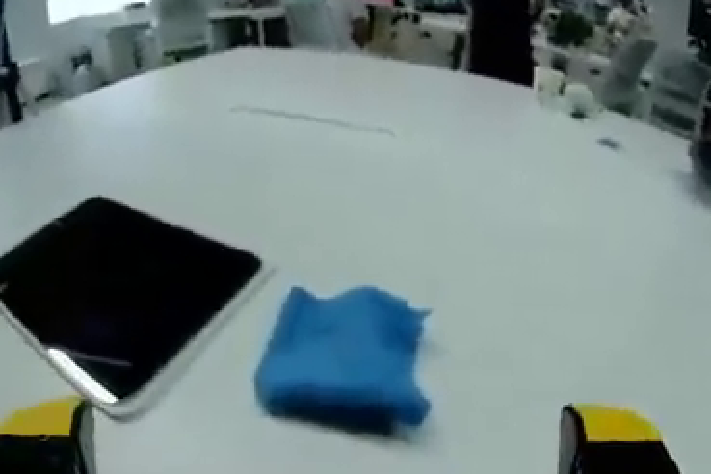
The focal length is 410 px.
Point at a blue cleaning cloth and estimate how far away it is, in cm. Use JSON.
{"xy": [338, 361], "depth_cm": 20.8}
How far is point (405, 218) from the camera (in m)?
0.369
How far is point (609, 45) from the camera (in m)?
2.414
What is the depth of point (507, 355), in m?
0.232
